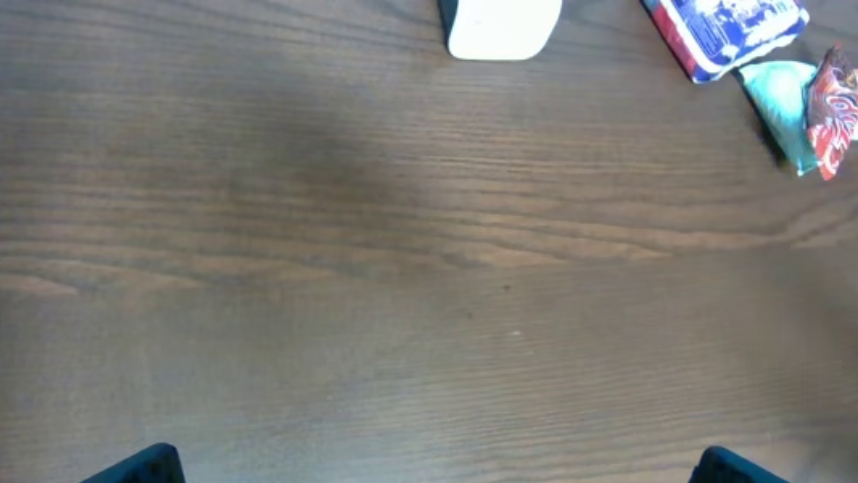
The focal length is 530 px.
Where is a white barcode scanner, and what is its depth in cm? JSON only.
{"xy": [496, 29], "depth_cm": 42.1}
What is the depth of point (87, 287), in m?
0.33
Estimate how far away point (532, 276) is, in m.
0.41
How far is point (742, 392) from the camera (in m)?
0.44
